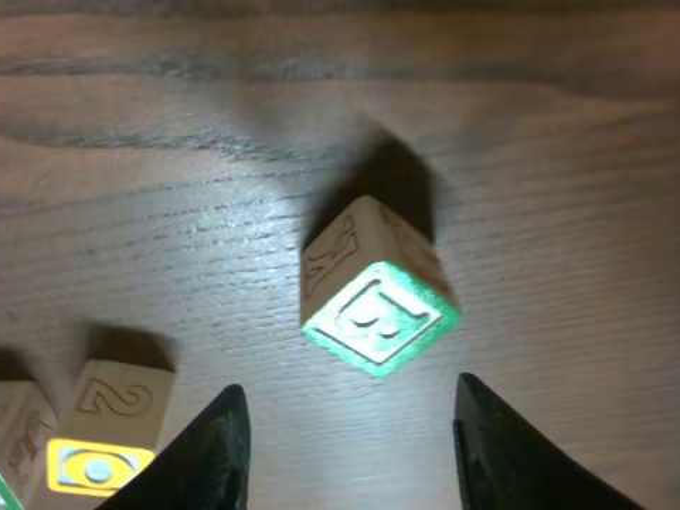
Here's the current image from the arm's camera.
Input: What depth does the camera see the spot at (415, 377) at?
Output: That's 172 millimetres.
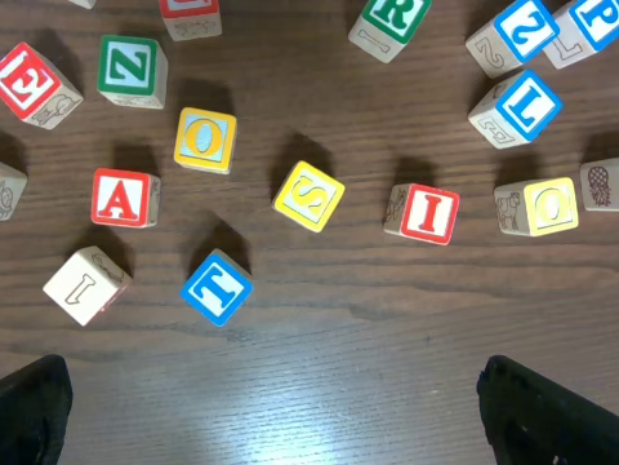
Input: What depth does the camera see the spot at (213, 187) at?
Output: That's 250 millimetres.
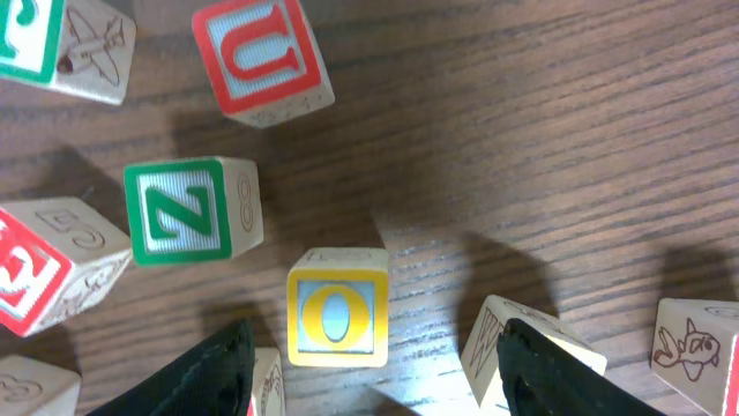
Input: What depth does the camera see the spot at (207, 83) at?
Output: That's 133 millimetres.
